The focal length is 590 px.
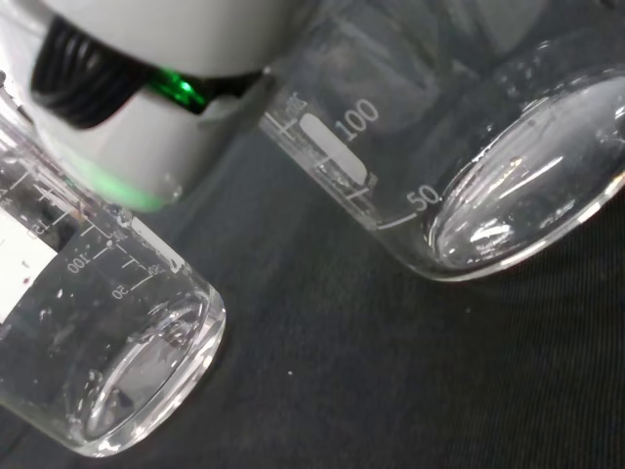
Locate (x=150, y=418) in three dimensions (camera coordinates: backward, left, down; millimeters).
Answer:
(-169, 46, 52)

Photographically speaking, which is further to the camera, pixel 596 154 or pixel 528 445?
pixel 596 154

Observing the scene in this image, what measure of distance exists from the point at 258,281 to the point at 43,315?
6.4 cm

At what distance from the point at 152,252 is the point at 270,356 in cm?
5.5

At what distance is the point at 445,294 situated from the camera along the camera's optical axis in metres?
0.127

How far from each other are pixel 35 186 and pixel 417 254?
10.1 cm

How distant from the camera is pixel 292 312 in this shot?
16.6cm

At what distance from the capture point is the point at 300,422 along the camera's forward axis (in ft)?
0.423

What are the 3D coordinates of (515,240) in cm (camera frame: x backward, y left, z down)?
(-12.2, -4.1, 0.1)

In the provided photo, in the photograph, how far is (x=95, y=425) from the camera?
0.173 m

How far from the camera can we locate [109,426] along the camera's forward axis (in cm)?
17.2

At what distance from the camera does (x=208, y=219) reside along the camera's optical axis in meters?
0.284

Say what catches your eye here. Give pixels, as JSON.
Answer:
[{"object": "graduated beaker", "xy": [459, 166]}]

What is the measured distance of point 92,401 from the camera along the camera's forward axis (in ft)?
0.571

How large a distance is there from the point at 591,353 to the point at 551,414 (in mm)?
12

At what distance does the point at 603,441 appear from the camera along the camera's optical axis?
8.2cm

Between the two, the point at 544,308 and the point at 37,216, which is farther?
the point at 37,216

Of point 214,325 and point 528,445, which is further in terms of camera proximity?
point 214,325
